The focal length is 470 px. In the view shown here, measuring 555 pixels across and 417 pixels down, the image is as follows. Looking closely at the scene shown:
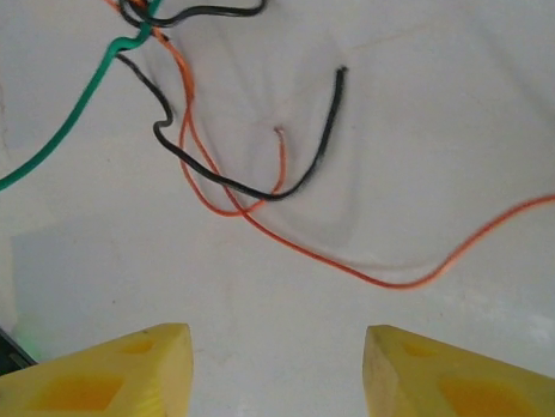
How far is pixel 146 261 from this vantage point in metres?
0.243

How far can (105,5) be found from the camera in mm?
217

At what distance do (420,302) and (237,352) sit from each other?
9.5 cm

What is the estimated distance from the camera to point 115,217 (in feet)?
0.824

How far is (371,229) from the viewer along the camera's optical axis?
0.158 m

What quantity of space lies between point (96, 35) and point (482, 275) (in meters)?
0.203

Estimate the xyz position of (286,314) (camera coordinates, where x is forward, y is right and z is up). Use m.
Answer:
(0.191, 0.004, -0.042)

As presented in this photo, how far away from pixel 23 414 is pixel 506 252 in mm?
121

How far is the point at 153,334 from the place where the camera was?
0.086 metres

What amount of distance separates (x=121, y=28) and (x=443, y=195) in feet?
0.535

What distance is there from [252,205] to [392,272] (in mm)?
61

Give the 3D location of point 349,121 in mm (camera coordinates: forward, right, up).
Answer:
(153, 24, 29)

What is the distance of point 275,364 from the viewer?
0.662 ft

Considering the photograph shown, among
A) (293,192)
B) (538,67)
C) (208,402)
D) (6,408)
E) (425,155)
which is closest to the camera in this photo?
(6,408)

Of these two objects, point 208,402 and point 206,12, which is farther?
point 208,402

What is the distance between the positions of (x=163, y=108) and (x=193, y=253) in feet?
0.221

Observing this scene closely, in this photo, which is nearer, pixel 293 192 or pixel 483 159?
pixel 483 159

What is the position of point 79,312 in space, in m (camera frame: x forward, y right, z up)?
(0.302, -0.127, -0.066)

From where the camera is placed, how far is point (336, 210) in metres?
0.164

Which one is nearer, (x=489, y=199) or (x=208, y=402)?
(x=489, y=199)

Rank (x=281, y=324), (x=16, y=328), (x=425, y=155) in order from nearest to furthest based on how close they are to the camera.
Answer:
1. (x=425, y=155)
2. (x=281, y=324)
3. (x=16, y=328)

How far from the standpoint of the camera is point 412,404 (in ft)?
0.218

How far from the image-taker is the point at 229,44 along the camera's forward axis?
17.6 centimetres
